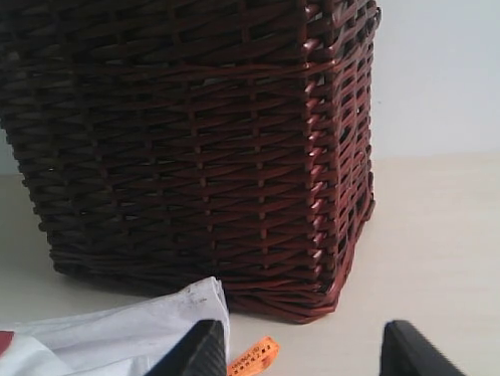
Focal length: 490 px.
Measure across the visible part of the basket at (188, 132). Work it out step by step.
Physical span ≈ 30.5 cm
Edge pixels: (16, 158), (368, 158)
Span in pixels = 368 - 16 = 352 px
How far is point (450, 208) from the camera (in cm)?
55.8
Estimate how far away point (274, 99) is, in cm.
32.2
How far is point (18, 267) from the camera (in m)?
0.502
